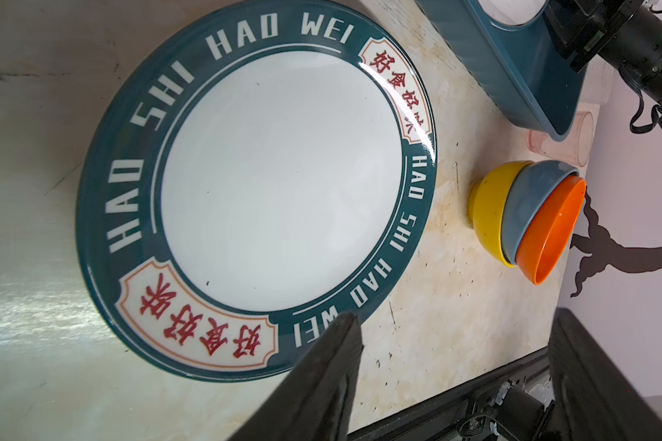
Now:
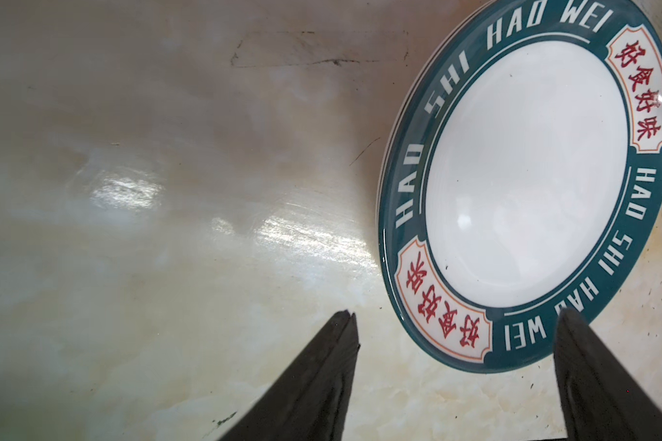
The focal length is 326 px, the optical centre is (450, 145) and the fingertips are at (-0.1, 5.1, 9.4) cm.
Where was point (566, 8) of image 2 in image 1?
[304, 22]
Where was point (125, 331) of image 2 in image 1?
out of view
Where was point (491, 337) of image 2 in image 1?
[276, 339]
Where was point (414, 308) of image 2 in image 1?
[157, 334]
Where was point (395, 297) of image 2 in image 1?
[120, 329]
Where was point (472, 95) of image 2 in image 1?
[207, 104]
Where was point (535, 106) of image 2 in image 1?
[294, 111]
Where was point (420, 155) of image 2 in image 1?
[138, 171]
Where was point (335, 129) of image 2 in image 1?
[9, 155]
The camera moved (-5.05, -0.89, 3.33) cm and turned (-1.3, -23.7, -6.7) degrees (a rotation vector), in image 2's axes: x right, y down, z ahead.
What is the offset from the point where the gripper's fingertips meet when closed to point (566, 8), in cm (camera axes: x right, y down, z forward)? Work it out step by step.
Match in image 1: (304, 22)
Lens distortion: small
With the camera's turn undone = (304, 22) rotated by (1.3, 23.7, 6.7) degrees = (461, 16)
Parallax in x = 461 − 566 = -105 px
Pixels from centre = 461 − 450 = 11 px
Depth = (focal length × move right − pixels from centre × move ahead) / parallax = (326 × (-5.05) − 11 × 3.33) / (-105) = (-1646.3 − 36.63) / (-105) = -1682.93 / (-105) = 16.0 cm
Right of the camera ≈ 5.7 cm
Down from the camera ≈ -6.3 cm
Offset = (right, down, depth) − fingertips = (5.7, -6.3, 16.0) − (-0.1, 5.1, 9.4) = (5.8, -11.4, 6.6) cm
Between the fingers? no
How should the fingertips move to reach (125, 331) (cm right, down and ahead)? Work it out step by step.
Match in image 1: out of view, so can't triangulate
Estimated depth ≈ 12.3 cm
Right of the camera ≈ -12.3 cm
Down from the camera ≈ 6.6 cm
Offset = (right, down, depth) − fingertips = (-12.3, 6.6, 12.3) − (-0.1, 5.1, 9.4) = (-12.2, 1.5, 2.9) cm
Between the fingers? no
